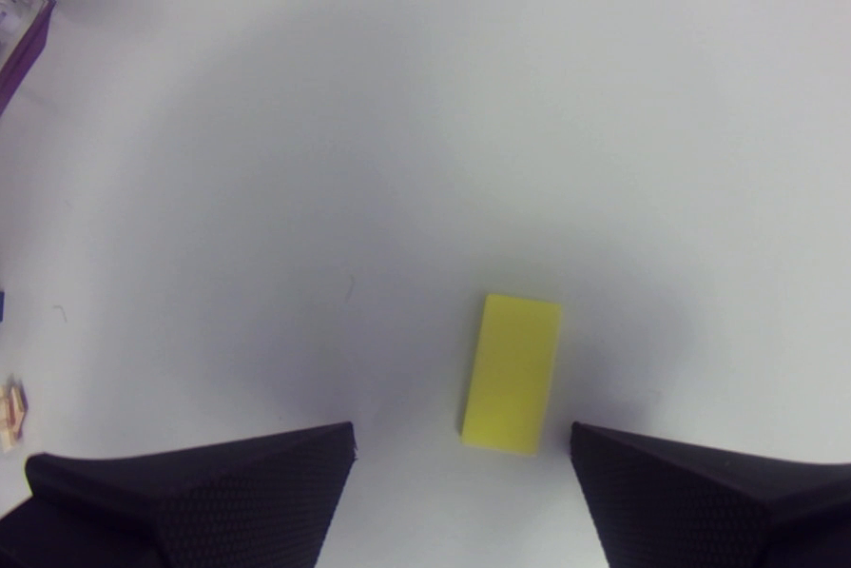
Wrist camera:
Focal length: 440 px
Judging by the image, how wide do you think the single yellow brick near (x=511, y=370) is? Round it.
About 2 centimeters, judging by the image.
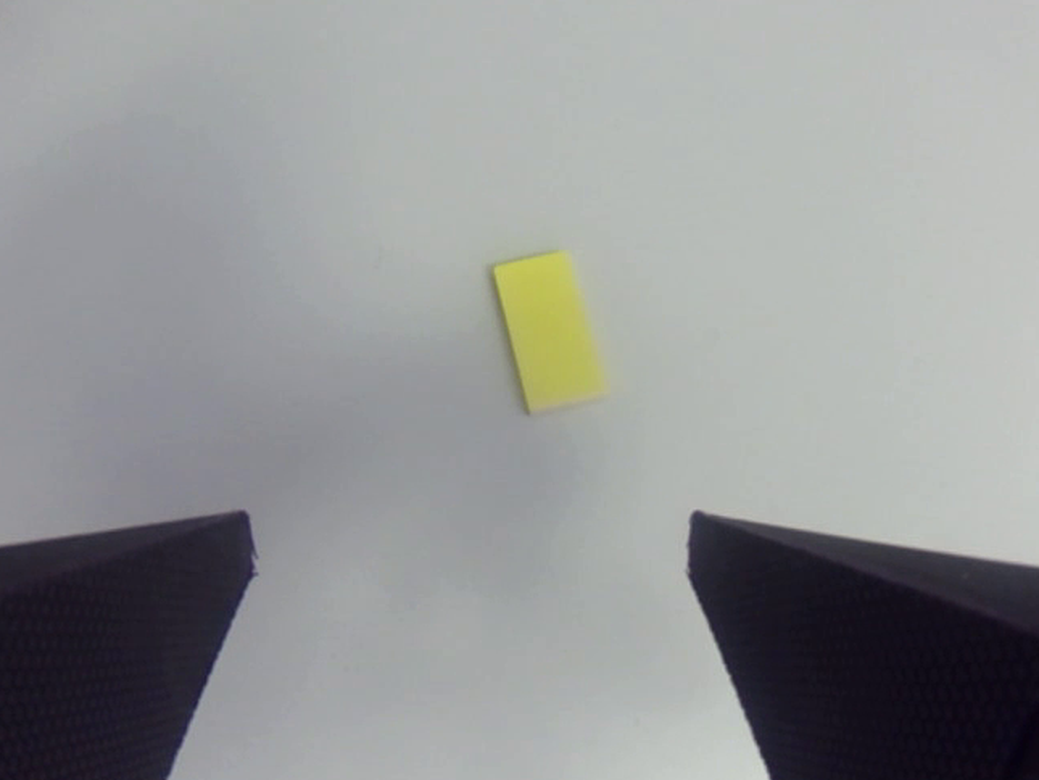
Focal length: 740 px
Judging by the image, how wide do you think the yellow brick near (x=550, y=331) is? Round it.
About 2 centimeters, judging by the image.
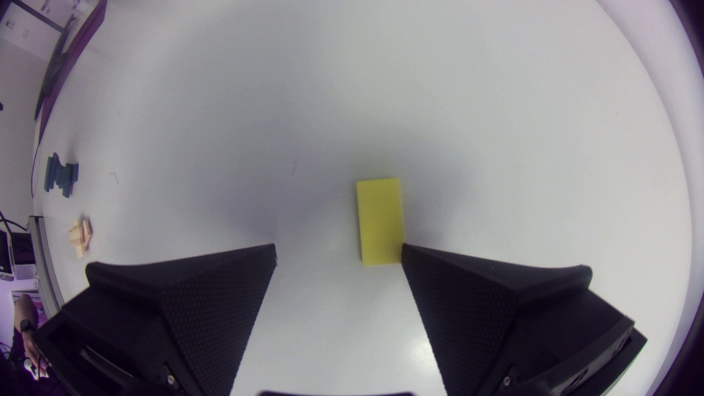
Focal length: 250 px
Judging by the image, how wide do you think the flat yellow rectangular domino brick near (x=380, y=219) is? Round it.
About 2 centimeters, judging by the image.
